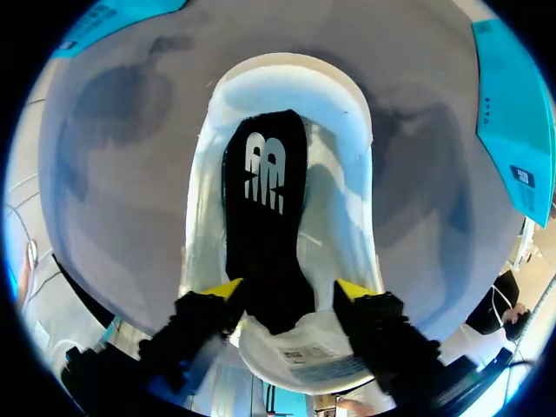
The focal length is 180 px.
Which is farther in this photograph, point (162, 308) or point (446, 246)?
point (162, 308)

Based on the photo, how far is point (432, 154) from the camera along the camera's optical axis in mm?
152

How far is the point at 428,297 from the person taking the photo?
0.835 ft

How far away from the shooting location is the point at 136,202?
0.16 metres

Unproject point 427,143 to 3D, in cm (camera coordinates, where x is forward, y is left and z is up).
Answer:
(14.7, -15.0, 7.6)

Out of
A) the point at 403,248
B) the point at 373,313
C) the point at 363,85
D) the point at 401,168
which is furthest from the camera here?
the point at 403,248

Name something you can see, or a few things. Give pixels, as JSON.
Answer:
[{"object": "black insole", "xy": [261, 208]}, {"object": "white tongue", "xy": [300, 352]}]

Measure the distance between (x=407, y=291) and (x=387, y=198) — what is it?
0.597ft

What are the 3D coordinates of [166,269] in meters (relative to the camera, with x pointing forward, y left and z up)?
(0.196, 0.166, -0.075)

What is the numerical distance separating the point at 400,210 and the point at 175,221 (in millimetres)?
246

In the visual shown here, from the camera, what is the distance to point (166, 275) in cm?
20.1

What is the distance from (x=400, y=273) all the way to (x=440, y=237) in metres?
0.08

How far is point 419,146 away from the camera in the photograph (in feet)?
0.49

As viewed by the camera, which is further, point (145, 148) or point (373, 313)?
point (145, 148)

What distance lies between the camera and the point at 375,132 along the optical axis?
144 mm

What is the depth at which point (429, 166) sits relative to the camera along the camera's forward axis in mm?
157

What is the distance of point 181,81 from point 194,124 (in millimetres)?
51

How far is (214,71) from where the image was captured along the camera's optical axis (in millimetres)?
116
